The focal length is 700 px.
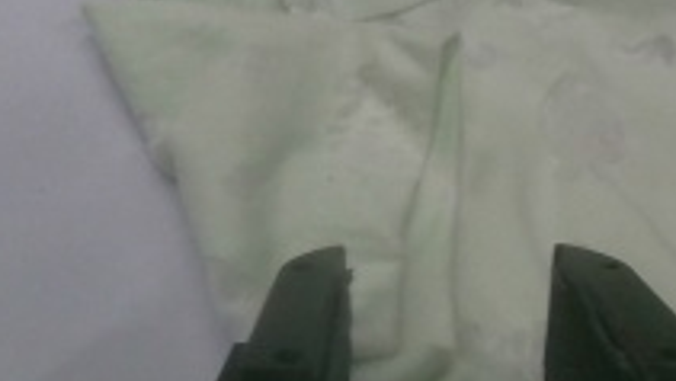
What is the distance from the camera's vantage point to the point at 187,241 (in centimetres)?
14.0

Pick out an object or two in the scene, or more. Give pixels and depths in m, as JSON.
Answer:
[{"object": "fabric", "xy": [430, 276], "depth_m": 0.129}]

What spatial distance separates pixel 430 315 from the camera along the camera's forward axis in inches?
4.86

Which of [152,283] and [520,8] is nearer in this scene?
[152,283]

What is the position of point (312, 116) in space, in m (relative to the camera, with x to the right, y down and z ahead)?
(-0.005, -0.015, 0.147)

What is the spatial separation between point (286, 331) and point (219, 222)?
54 millimetres

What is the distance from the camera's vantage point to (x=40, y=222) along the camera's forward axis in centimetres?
13.8

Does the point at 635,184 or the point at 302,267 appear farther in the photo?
the point at 635,184

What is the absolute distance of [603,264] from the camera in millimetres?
92

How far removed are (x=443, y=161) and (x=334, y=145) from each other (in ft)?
0.078

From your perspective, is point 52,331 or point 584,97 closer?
point 52,331

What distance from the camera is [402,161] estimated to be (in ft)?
0.471

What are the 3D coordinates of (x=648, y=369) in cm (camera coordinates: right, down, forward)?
(3.2, 1.9, 6.9)

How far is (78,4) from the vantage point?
0.570 feet

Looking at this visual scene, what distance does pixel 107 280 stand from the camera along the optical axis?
0.436ft

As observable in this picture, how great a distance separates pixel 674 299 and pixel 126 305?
110mm

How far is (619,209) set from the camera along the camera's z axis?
15.2cm

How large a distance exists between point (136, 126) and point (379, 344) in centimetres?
7.5
